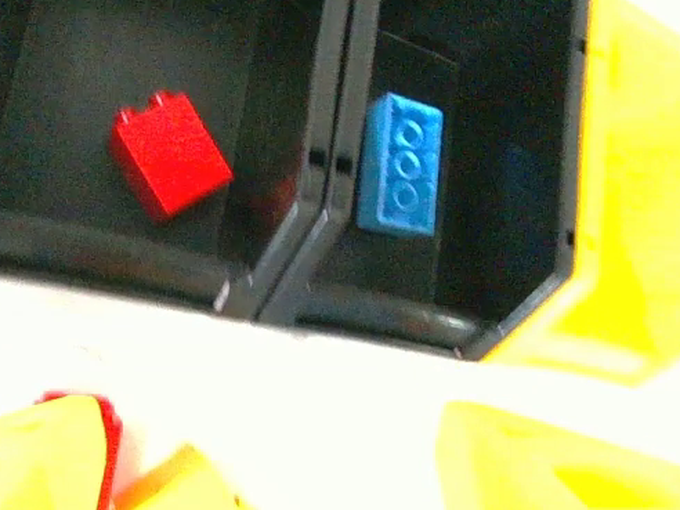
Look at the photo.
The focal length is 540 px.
Relative to the jaws and in their own frame, the red studded brick at column 170, row 155 is 1.6 inches to the left, 0.2 inches up and 5.2 inches forward.
In the gripper's forward direction, the gap from the tips to the yellow-orange bin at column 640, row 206 measures 8.7 inches.
Measured along the approach axis, the fingertips are short of the blue studded brick at column 401, row 162 by 7.4 inches.
Aligning the TCP with the yellow-orange bin requires a shift to the right.
Taken left-right from the claw, the blue studded brick at column 401, row 162 is located 2.5 inches to the right.
